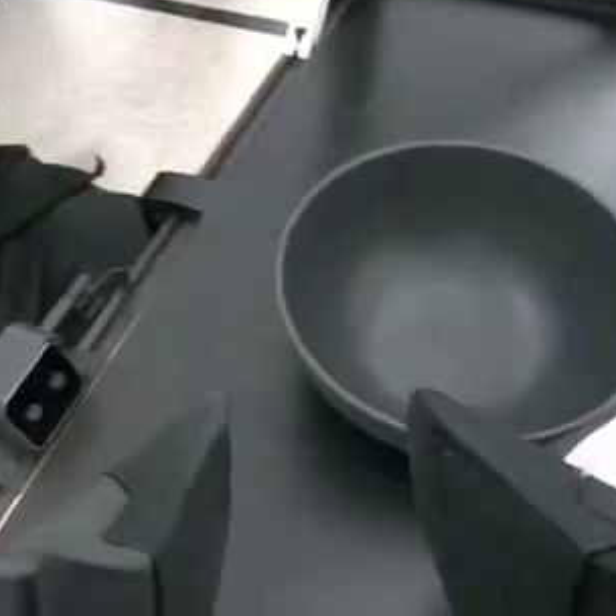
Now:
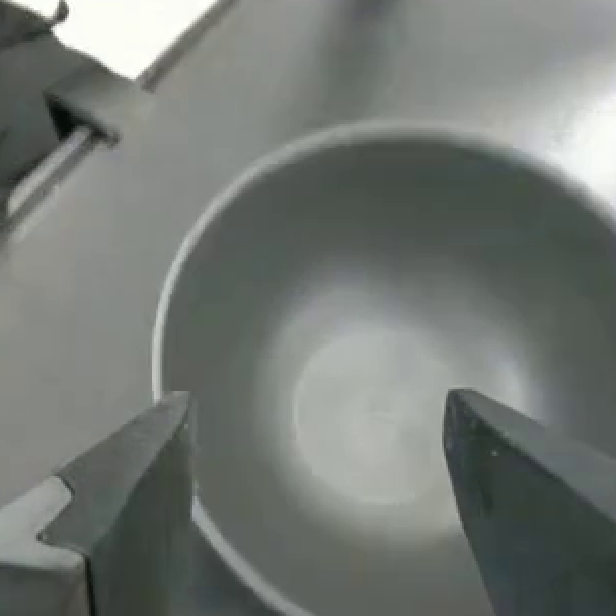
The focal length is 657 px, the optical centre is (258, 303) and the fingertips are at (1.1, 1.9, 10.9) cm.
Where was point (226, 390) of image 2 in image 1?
[327, 335]
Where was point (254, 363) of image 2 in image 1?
[340, 321]
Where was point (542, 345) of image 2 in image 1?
[542, 276]
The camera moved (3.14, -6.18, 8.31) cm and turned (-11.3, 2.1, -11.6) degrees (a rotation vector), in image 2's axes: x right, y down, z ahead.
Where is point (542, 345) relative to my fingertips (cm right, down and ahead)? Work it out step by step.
Same point in image 1: (542, 276)
Lens distortion: small
Corrected for the turn = (542, 276) rotated by (11.3, -2.1, 11.6) degrees = (532, 202)
Parallax in y = 202 - 345 = -143 px
Pixels from centre = 202 - 303 = -101 px
Depth = (focal length * move down - pixels from centre * move ahead) / parallax = (657 * (-6.18) - (-101) * 8.31) / (-143) = (-4060.26 - (-839.31)) / (-143) = -3220.95 / (-143) = 22.5 cm
Right of the camera = (x - centre x) * depth / focal length = (542 - 258) * 22.5 / 657 = 9.7 cm
Down from the camera = (y - centre y) * depth / focal length = (345 - 303) * 22.5 / 657 = 1.4 cm
From the fingertips = (right, down, depth) - fingertips = (9.7, 1.4, 22.5) - (1.1, 1.9, 10.9) = (8.6, -0.5, 11.6) cm
Between the fingers? no
